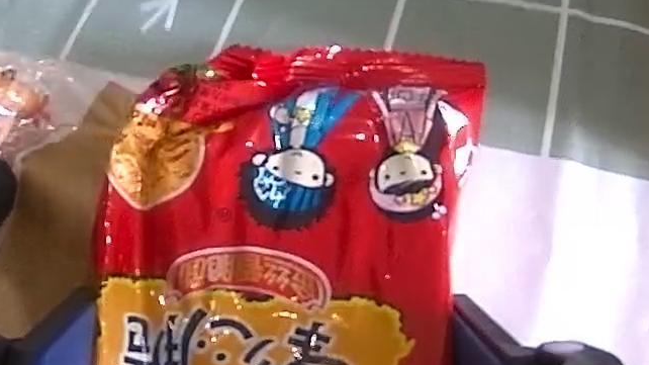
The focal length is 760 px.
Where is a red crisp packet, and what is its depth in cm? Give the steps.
Location: (277, 206)
Endpoints: (100, 278), (450, 299)
Size in pixels = √((450 − 100)² + (299 − 278)²) = 351 px
Real size ≈ 6.2 cm
Distance from the camera = focal length × real size / size in pixels = 760 × 6.2 / 351 = 13.4 cm
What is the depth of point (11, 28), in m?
0.234
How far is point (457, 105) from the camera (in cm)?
14.3
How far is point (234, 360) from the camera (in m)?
0.123
